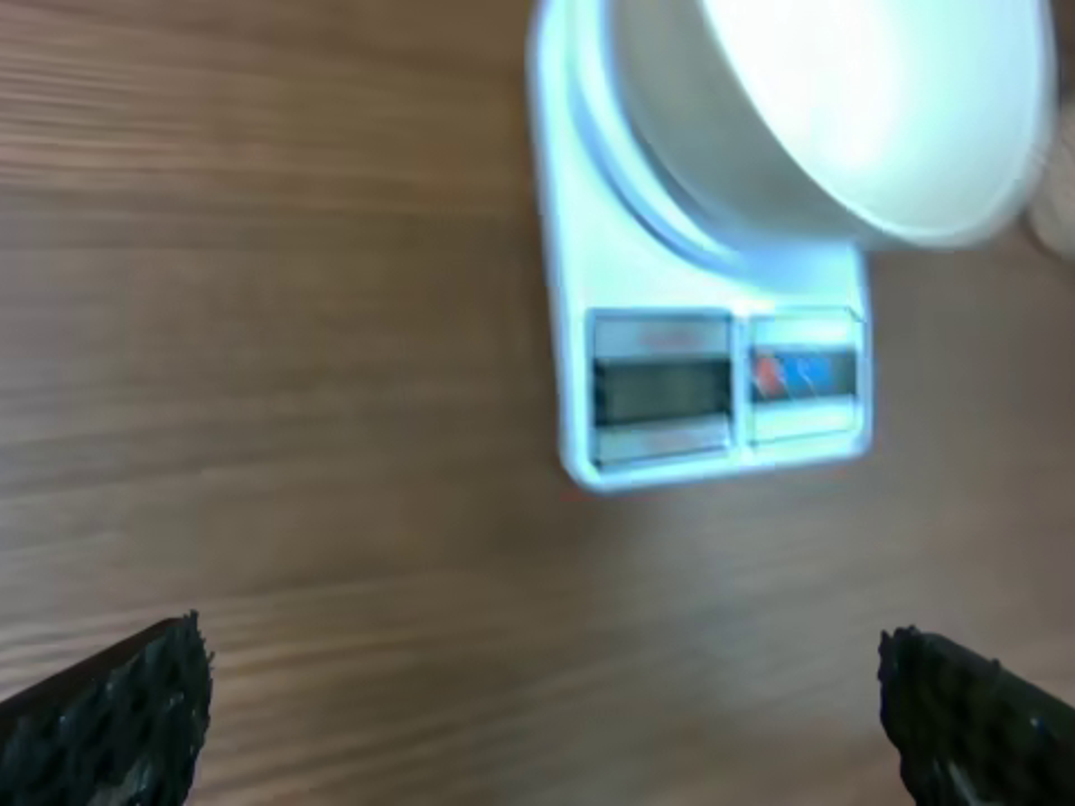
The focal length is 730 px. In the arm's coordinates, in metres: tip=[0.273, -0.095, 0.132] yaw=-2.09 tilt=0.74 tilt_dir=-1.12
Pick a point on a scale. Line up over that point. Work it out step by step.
Scale: at (706, 312)
Where the gripper would land: (342, 567)
Offset right in the picture ≈ 0.127 m
Offset up in the picture ≈ 0.092 m
Picture right, in the arm's axes = (cos(yaw), sin(yaw)) = (cos(-2.09), sin(-2.09)) = (-0.496, -0.868)
Picture up, in the arm's axes = (-sin(yaw), cos(yaw)) = (0.868, -0.496)
Move = offset right × picture right + offset up × picture up = 0.127 × (-0.496, -0.868) + 0.092 × (0.868, -0.496) = (0.017, -0.156) m
Target = tip + move = (0.273, -0.095) + (0.017, -0.156) = (0.290, -0.251) m
Distance to move = √(0.017² + (-0.156)²) = 0.157 m
Lined up before moving (within 0.02 m)? 0.157 ≥ 0.02, so no
